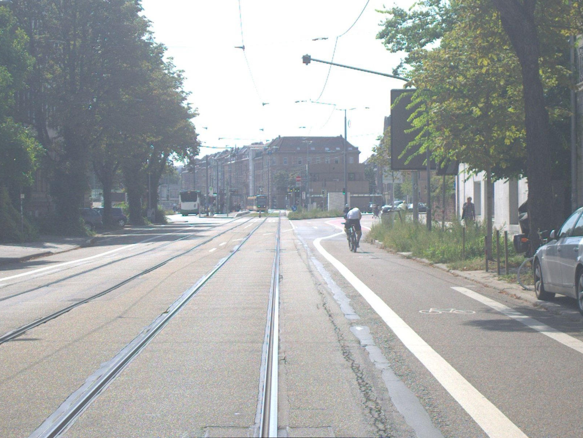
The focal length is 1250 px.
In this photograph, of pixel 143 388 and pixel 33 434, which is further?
pixel 143 388

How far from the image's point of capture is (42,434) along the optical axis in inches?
332

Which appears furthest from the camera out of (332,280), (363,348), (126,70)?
(126,70)

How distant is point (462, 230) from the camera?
35.2 meters

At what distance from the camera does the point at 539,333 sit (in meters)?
15.0

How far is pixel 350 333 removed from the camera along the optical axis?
47.8 feet

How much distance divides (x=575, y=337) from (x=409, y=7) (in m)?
26.7

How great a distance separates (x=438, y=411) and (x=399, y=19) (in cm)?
3097

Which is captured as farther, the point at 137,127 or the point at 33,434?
the point at 137,127

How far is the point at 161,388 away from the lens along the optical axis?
10.4 meters

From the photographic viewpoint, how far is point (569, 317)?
55.9 feet

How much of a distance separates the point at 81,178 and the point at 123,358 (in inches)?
2179

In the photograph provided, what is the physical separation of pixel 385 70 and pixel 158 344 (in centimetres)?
2862

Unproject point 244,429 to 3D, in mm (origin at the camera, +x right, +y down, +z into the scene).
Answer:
(-322, 1421, 8500)

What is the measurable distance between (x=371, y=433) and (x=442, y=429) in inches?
19.5

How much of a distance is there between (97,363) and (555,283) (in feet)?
29.6

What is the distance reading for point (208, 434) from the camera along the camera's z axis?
8.33m

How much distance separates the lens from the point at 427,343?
544 inches

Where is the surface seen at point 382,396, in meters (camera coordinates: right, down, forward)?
(0.72, 1.39, 9.86)

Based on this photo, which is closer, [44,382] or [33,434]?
[33,434]

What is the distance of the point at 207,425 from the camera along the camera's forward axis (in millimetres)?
8558

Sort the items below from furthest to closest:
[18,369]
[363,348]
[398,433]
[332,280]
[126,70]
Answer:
1. [126,70]
2. [332,280]
3. [363,348]
4. [18,369]
5. [398,433]

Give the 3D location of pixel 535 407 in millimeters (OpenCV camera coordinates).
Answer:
(1864, 1434, 9573)
